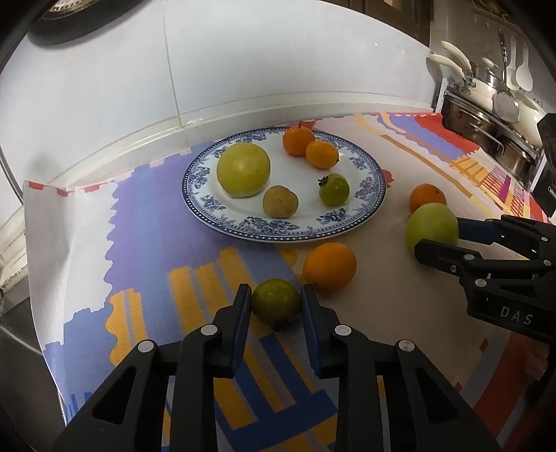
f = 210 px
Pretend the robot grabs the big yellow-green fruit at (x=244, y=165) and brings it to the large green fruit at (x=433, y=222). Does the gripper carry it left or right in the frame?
right
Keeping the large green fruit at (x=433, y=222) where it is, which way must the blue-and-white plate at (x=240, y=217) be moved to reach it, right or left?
right
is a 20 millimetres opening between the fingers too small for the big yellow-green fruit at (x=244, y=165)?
Yes.
